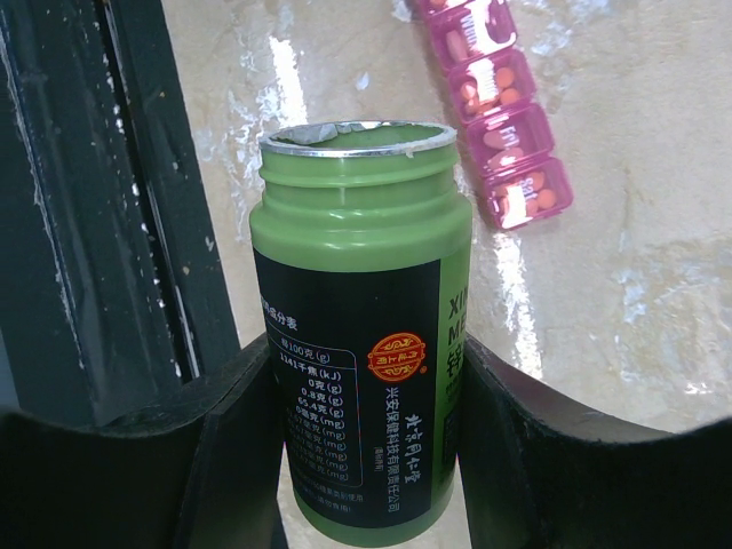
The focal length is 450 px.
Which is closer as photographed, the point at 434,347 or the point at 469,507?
the point at 434,347

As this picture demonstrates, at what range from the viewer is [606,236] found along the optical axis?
242mm

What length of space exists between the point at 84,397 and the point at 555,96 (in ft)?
1.092

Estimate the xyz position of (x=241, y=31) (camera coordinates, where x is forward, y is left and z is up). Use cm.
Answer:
(26.2, 7.8, 14.7)

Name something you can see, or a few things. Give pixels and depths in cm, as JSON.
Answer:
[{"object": "open green bottle", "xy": [361, 263], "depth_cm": 8.2}, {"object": "pill organizer", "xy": [503, 126], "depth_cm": 22.5}]

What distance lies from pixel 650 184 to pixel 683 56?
67 millimetres

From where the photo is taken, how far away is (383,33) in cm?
25.1

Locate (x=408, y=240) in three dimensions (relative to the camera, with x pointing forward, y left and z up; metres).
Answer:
(0.082, -0.006, 0.007)

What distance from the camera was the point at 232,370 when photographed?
4.03 inches

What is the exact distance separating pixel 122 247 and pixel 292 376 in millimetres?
226

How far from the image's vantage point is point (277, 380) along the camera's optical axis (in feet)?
0.366

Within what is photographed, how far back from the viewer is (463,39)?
0.737 feet

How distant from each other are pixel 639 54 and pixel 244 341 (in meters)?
0.272

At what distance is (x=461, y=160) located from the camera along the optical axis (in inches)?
9.85

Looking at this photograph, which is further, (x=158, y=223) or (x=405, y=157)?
(x=158, y=223)

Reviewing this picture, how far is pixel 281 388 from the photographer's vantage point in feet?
0.353

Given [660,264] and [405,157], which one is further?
[660,264]

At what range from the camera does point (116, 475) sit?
0.162 ft
